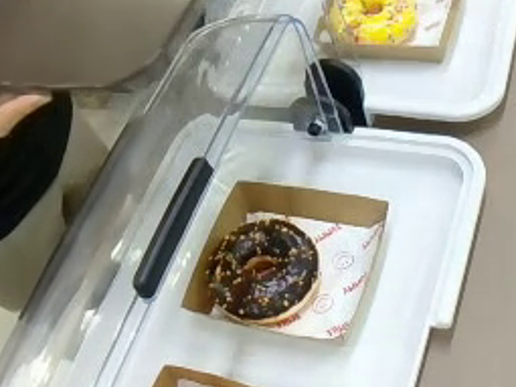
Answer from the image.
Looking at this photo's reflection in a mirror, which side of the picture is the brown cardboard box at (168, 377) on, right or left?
right
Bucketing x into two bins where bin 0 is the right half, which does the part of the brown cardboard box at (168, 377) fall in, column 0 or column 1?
column 1
